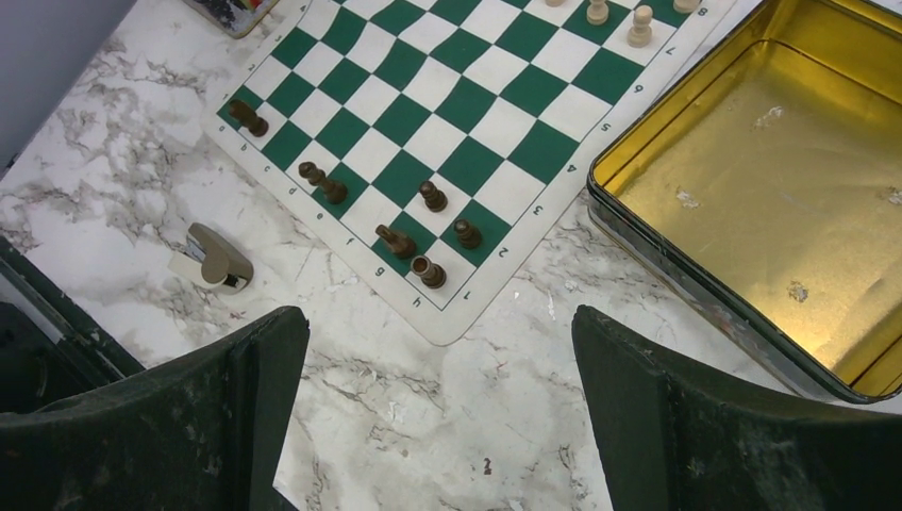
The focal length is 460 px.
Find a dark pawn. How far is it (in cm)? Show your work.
Location: (333, 188)
Endpoints: (303, 162), (342, 200)
Size in the image = sqrt((342 - 303)**2 + (200 - 162)**2) = 54 px
Actual size ~ 3.9 cm
Depth = focal length * actual size / size in the image = 460 * 3.9 / 54 = 33.2 cm
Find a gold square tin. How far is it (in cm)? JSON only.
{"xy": [750, 176], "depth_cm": 27.9}
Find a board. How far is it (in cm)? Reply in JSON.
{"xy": [471, 95], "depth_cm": 35.4}
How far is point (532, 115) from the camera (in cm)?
33.4
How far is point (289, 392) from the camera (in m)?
0.134
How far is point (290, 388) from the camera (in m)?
0.135
